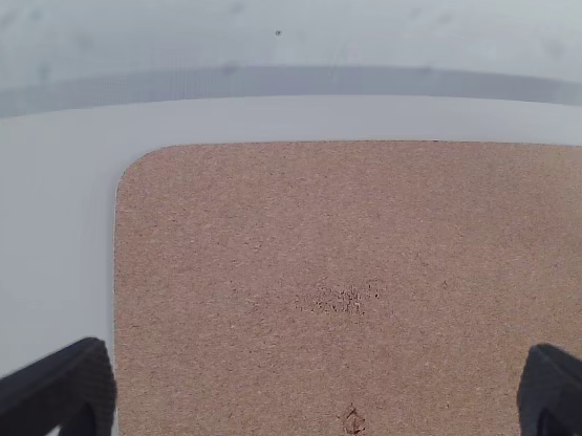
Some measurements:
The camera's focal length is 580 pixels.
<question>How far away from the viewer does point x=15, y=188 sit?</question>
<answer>about 33.8 centimetres</answer>
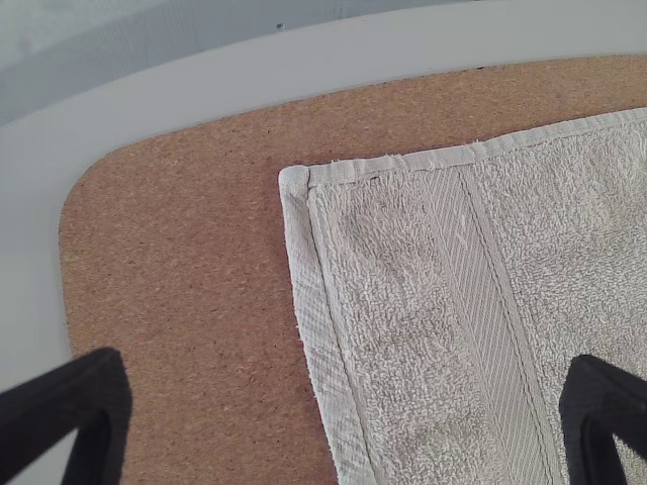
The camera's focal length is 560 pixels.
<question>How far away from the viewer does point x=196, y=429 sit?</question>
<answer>about 20.5 centimetres</answer>
